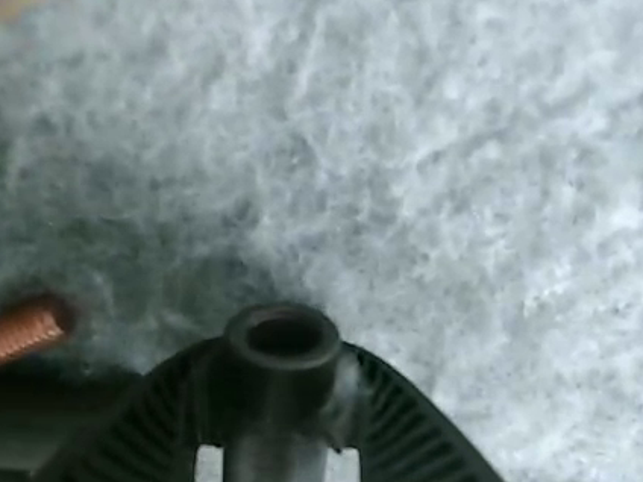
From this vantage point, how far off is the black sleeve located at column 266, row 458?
In camera coordinates, the black sleeve located at column 266, row 458 has a depth of 0.109 meters.
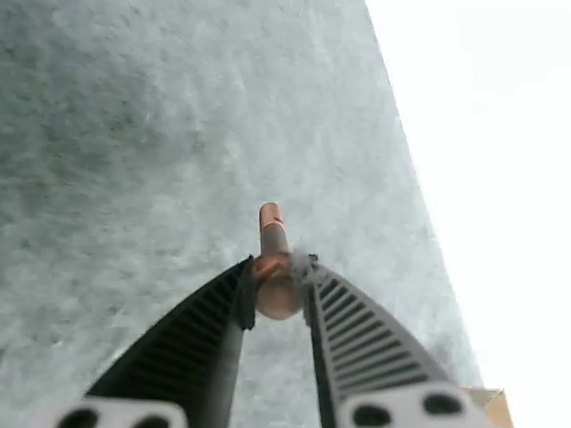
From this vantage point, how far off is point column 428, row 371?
In camera coordinates, point column 428, row 371 has a depth of 0.086 meters.
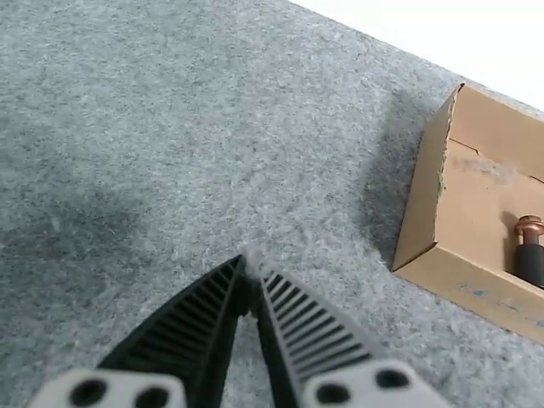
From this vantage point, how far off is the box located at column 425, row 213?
In camera coordinates, the box located at column 425, row 213 has a depth of 0.240 meters.
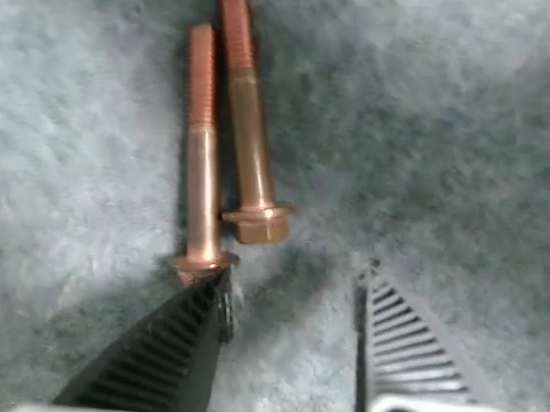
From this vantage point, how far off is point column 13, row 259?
In camera coordinates, point column 13, row 259 has a depth of 0.133 meters.
